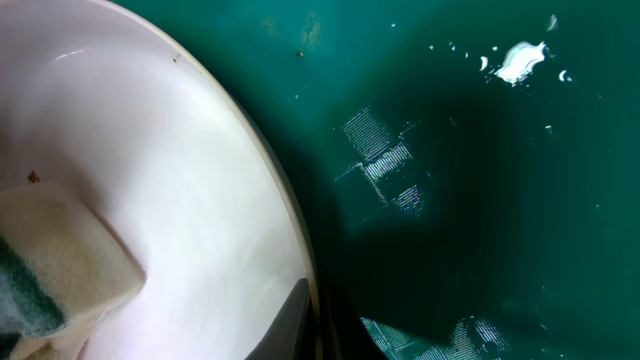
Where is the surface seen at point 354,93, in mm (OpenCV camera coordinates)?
(10, -23, 88)

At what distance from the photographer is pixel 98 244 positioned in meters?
0.12

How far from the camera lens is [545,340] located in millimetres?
82

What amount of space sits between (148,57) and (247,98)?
4.0 cm

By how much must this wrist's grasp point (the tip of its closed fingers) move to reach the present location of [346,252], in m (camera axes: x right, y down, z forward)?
(0.009, -0.013, 0.002)

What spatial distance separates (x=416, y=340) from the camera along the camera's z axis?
3.68 inches

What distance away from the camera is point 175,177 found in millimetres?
112

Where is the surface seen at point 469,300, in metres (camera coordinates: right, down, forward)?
(0.041, 0.033, 0.087)

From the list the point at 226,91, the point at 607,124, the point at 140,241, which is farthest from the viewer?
the point at 140,241

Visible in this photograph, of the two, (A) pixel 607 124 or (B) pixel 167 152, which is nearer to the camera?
(A) pixel 607 124

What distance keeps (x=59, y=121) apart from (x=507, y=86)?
15.7 cm

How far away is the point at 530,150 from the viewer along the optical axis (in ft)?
0.25

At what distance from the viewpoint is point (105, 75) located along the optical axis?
0.12 m

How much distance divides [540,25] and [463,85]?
0.02 m

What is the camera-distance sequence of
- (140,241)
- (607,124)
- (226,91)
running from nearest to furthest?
(607,124) < (226,91) < (140,241)

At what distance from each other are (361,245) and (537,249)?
0.145 feet

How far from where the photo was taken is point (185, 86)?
104mm

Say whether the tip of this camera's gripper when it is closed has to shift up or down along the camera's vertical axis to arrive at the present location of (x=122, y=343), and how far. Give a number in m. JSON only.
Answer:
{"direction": "down", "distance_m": 0.035}

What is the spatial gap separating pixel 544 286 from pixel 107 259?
0.466ft

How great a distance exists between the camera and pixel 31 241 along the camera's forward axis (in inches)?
4.12

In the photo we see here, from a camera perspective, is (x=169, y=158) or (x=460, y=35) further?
(x=169, y=158)

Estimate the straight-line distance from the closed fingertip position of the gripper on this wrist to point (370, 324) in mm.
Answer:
19

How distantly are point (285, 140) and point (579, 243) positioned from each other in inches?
3.13

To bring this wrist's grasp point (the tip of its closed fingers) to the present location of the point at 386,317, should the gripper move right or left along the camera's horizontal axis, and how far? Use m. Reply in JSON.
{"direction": "right", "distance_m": 0.021}

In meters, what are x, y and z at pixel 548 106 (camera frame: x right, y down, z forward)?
(0.053, -0.017, 0.074)

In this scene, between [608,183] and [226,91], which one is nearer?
[608,183]

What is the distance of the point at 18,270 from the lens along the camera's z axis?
0.10 m
